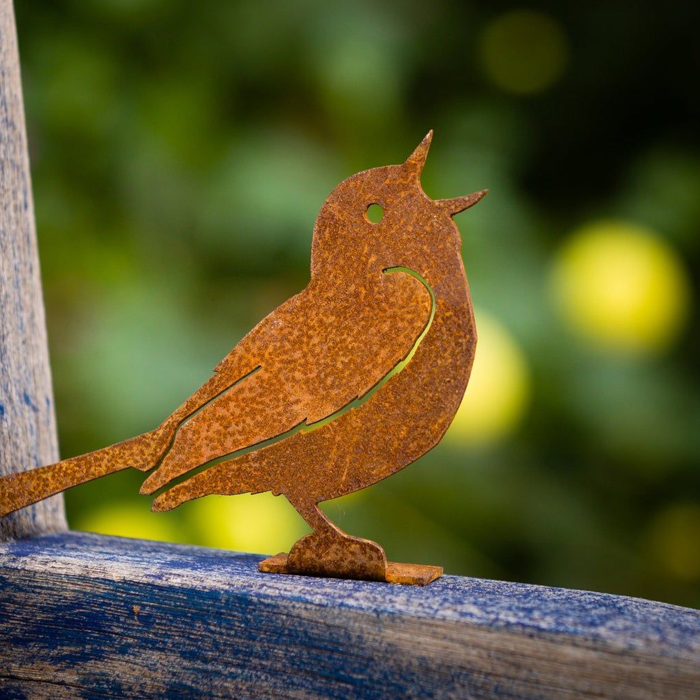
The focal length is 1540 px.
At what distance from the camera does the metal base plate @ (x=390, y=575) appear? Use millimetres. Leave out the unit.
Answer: 380
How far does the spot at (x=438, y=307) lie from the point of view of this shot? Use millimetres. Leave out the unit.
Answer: 394
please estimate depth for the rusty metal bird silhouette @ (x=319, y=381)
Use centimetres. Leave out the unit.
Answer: 39
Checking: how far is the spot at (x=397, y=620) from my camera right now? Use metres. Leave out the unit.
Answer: 0.35
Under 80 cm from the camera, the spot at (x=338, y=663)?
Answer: Yes.
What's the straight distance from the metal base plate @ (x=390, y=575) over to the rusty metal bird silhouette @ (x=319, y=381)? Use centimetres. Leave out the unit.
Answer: 5
